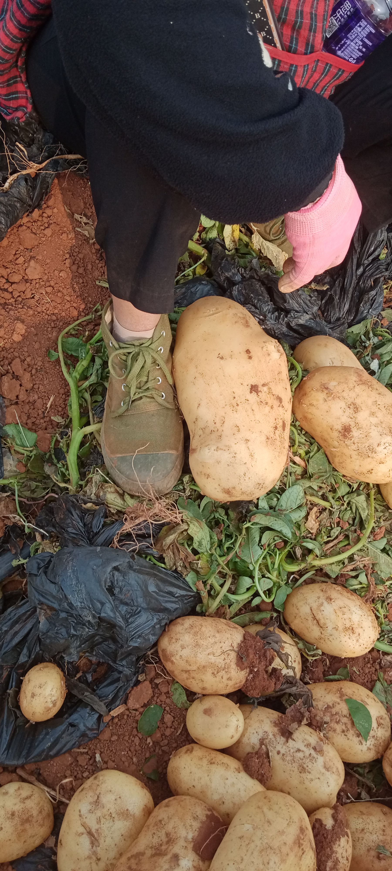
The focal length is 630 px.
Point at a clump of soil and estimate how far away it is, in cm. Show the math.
Position in the image: (258, 666)
Endpoints: (247, 632), (267, 694)
Size in the image = sqrt((267 - 247)^2 + (694 - 632)^2) = 65 px
Physical size ≈ 7.7 cm
Distance = focal length * physical size / size in the image = 630 * 7.7 / 65 = 74.6 cm
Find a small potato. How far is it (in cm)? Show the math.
Position in the image: (292, 758)
Endpoints: (240, 709), (335, 794)
Size in the image = sqrt((335 - 240)^2 + (794 - 709)^2) = 127 px
Physical size ≈ 14.5 cm
Distance = focal length * physical size / size in the image = 630 * 14.5 / 127 = 71.9 cm
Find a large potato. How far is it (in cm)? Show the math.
Position in the image: (232, 399)
Endpoints: (214, 296), (247, 498)
Size in the image = sqrt((247 - 214)^2 + (498 - 296)^2) = 205 px
Physical size ≈ 24.2 cm
Distance = focal length * physical size / size in the image = 630 * 24.2 / 205 = 74.4 cm
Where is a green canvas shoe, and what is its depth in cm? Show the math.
Position in the image: (141, 412)
Endpoints: (110, 302), (146, 494)
Size in the image = sqrt((146 - 110)^2 + (494 - 302)^2) = 195 px
Physical size ≈ 24.2 cm
Distance = focal length * physical size / size in the image = 630 * 24.2 / 195 = 78.2 cm
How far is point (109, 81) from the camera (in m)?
0.47
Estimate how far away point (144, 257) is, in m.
0.62
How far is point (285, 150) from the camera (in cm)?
48.0
